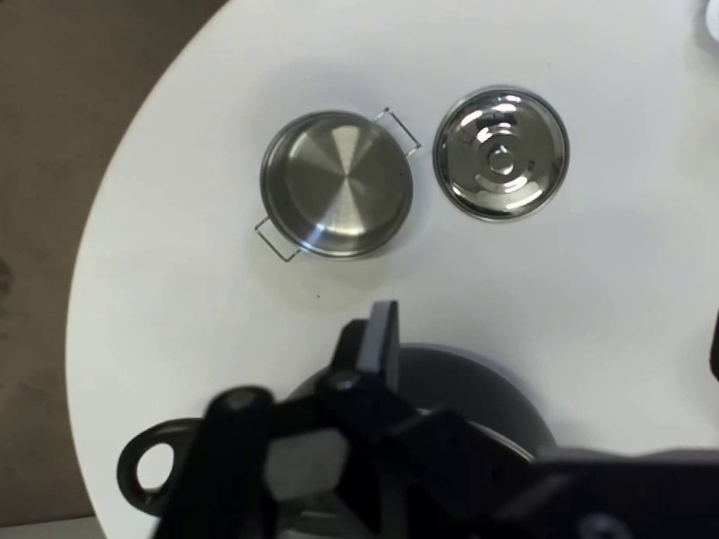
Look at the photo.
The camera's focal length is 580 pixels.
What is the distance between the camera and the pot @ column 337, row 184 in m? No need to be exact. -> 0.41 metres or so.
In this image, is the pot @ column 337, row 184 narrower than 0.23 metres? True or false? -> true
